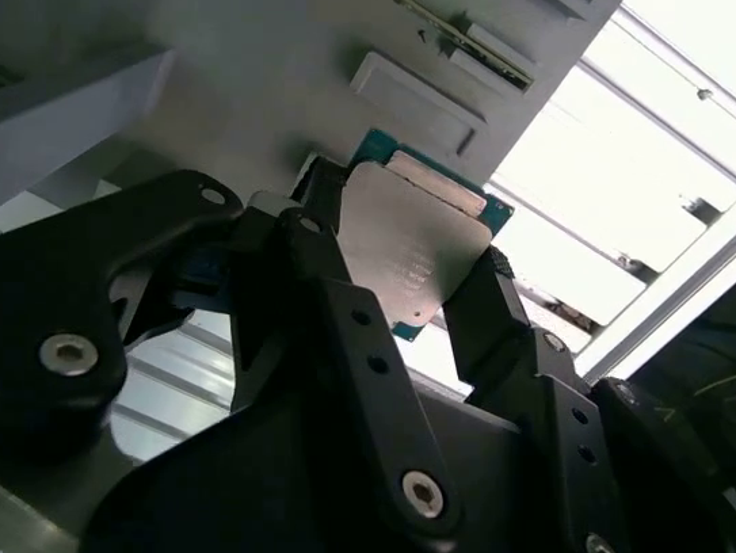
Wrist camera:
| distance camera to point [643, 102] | 0.23 m |
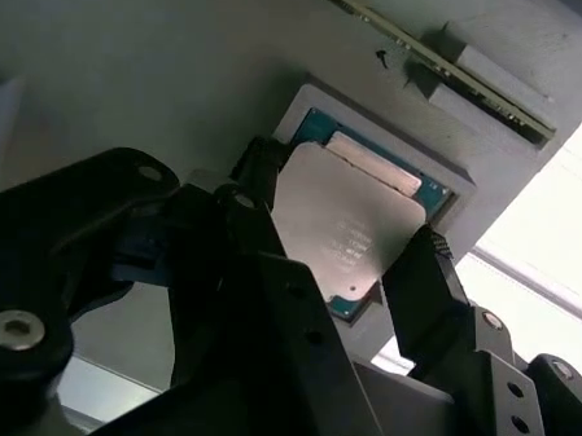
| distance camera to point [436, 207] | 0.15 m |
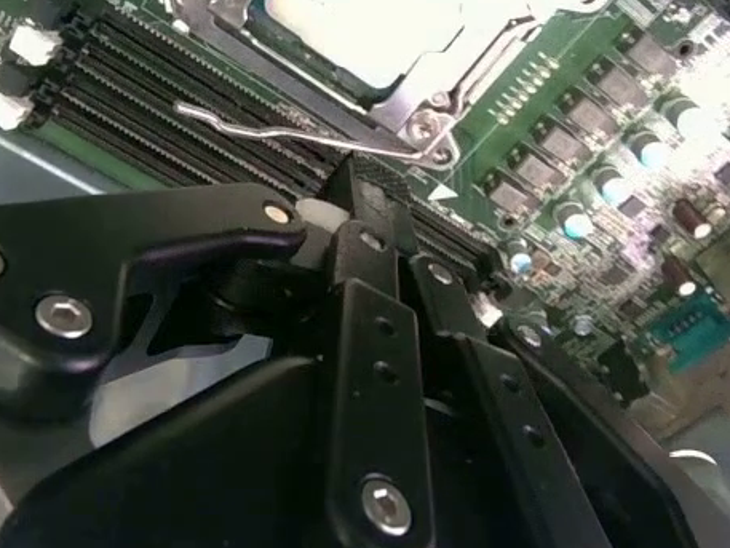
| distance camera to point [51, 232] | 0.08 m |
